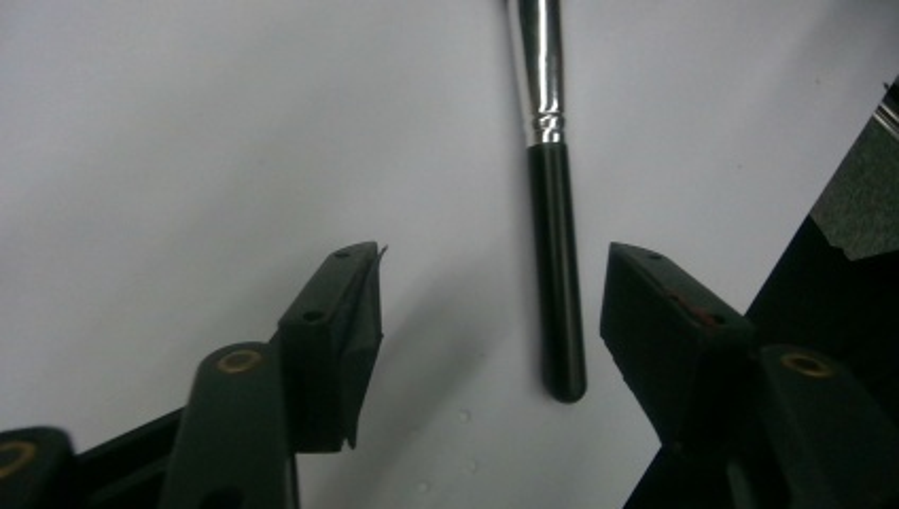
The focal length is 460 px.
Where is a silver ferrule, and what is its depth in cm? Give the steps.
Location: (535, 39)
Edge pixels: (517, 73), (563, 68)
Span in the image = √((563 - 517)² + (73 - 68)²) = 46 px
Actual span ≈ 1.4 cm
Distance = focal length · actual span / span in the image = 460 · 1.4 / 46 = 14.0 cm
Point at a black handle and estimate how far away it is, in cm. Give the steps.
Location: (548, 153)
Edge pixels: (546, 145), (567, 401)
Span in the image = √((567 - 546)² + (401 - 145)²) = 257 px
Actual span ≈ 7.3 cm
Distance = focal length · actual span / span in the image = 460 · 7.3 / 257 = 13.1 cm
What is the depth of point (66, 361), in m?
0.116
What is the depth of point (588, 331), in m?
0.143
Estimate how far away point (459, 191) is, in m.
0.138
